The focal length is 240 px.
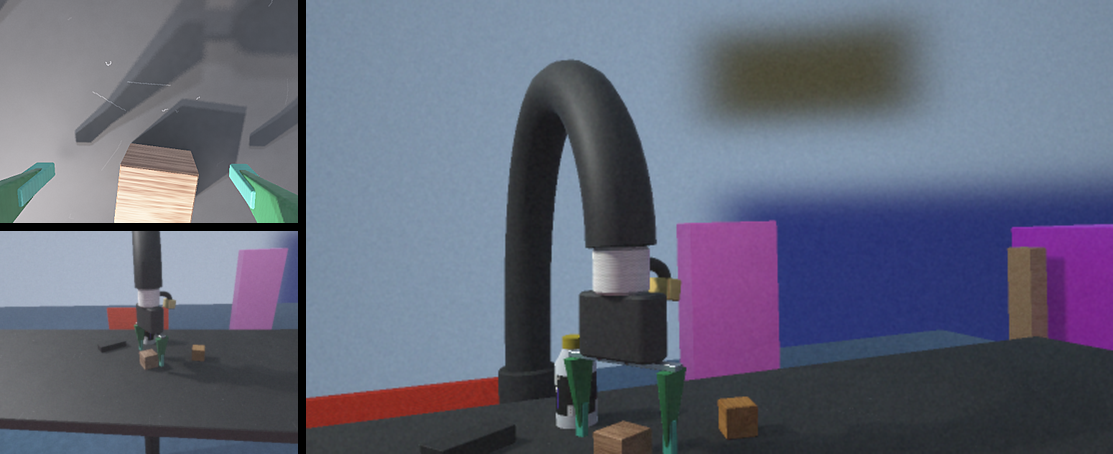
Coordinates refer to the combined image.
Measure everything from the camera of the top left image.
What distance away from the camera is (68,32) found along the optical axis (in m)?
0.15

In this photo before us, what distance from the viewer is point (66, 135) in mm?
161

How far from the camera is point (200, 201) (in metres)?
0.16

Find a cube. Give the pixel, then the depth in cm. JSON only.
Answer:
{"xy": [156, 194], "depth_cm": 12.1}

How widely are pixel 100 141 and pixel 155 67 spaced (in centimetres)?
5.9

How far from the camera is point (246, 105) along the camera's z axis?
0.15 metres

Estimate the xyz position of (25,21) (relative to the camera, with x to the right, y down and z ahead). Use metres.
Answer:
(-0.074, -0.054, 0.152)

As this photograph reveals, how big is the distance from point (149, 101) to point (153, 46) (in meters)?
0.03

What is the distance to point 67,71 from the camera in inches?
6.09

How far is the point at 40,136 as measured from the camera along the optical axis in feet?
0.53

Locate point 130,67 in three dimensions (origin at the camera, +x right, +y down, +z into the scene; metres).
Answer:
(-0.011, -0.027, 0.152)

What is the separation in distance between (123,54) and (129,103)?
3.0 centimetres

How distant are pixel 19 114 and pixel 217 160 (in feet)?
0.43

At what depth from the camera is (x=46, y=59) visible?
15.4 centimetres

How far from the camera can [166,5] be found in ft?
0.48
